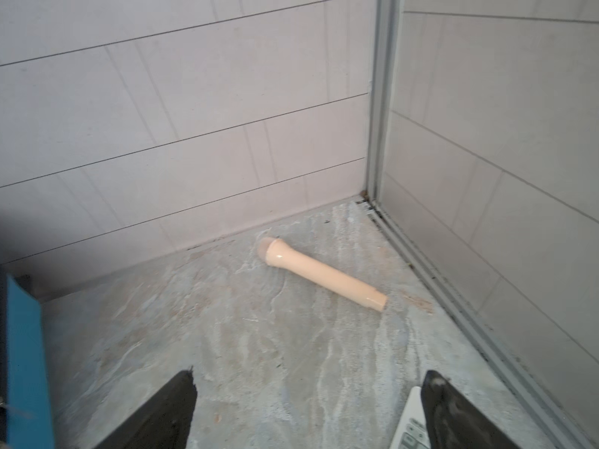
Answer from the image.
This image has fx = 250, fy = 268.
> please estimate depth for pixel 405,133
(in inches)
17.7
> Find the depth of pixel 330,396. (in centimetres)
30.4
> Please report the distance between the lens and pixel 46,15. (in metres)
0.316
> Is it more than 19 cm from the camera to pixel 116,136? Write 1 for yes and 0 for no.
1
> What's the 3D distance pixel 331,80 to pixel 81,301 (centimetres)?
59.5
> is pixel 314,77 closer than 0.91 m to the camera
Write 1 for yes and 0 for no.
1
